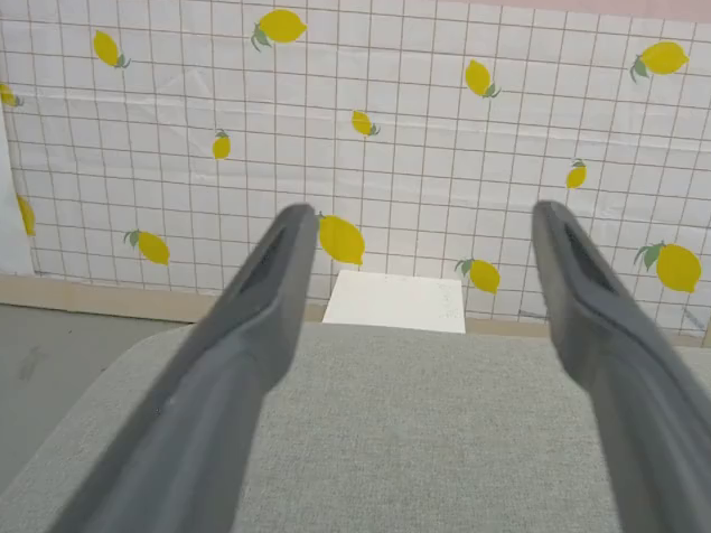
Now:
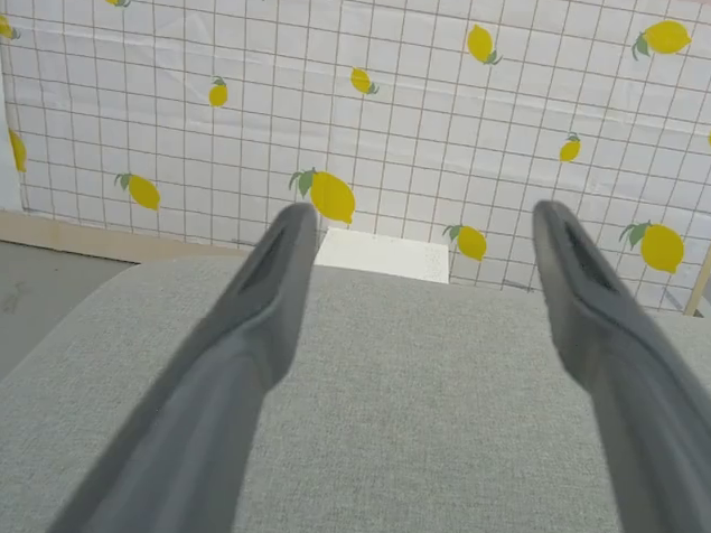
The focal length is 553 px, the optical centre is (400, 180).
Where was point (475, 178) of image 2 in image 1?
[483, 211]
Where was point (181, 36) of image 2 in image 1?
[182, 92]
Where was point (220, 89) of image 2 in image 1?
[223, 141]
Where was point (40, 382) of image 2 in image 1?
[57, 478]
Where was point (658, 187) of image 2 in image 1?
[669, 207]
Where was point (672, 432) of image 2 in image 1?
on the gripper
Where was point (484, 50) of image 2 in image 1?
[482, 84]
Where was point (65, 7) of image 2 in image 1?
[66, 72]
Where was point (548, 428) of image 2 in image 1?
[577, 493]
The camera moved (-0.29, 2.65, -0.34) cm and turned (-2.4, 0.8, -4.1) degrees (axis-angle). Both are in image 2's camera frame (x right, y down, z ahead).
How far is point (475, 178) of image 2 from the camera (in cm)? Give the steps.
In image 1: (483, 211)
Lens distortion: small
Without the rotation = (483, 211) rotated by (2.4, -0.8, 4.1) degrees = (473, 193)
Disparity in y = 193 - 178 = 15 px
Pixels from centre = 193 - 180 = 13 px
Depth = (focal length * move down - pixels from centre * move ahead) / disparity = (553 * 2.65 - 13 * (-0.34)) / 15 = (1465.45 - (-4.42)) / 15 = 1469.87 / 15 = 98.0 cm
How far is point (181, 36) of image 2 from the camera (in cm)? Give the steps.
In image 1: (182, 92)
Lens distortion: small
Without the rotation = (182, 92) rotated by (2.4, -0.8, 4.1) degrees = (179, 52)
Disparity in y = 52 - 36 = 16 px
Pixels from centre = 52 - 180 = -128 px
Depth = (focal length * move down - pixels from centre * move ahead) / disparity = (553 * 2.65 - (-128) * (-0.34)) / 16 = (1465.45 - 43.52) / 16 = 1421.93 / 16 = 88.9 cm
